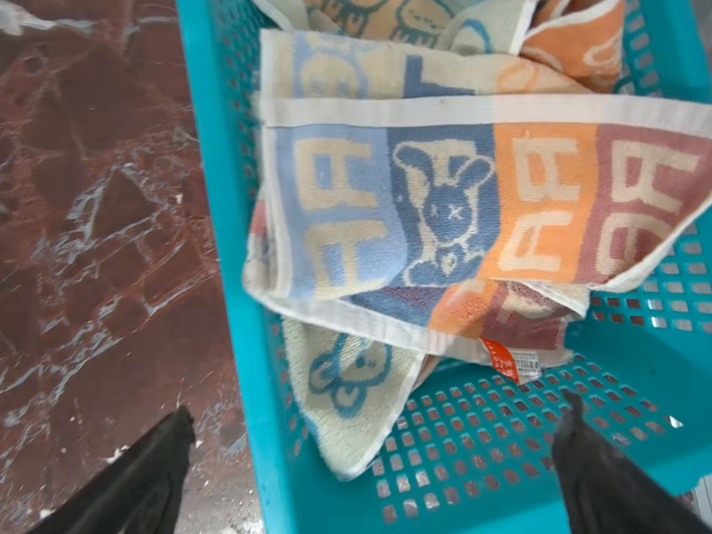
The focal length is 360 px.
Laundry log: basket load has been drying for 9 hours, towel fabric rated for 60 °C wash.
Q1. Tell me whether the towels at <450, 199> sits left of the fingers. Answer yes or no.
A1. no

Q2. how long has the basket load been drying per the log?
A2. The log says it has been drying for 9 hours.

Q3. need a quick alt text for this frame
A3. Patterned towels piled in a teal perforated basket on a reddish-brown marbled surface, seen between two dark gripper fingers.

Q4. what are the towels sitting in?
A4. The towels are in a teal plastic basket.

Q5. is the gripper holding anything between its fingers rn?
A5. No, the fingers are open with nothing gripped between them.

